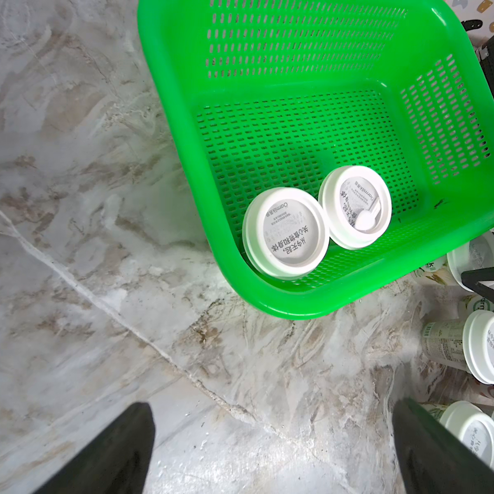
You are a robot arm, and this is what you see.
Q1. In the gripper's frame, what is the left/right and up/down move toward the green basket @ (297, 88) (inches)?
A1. right 1.2 and up 4.2

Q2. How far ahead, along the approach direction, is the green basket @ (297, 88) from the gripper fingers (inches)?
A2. 12.8

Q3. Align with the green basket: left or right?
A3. right

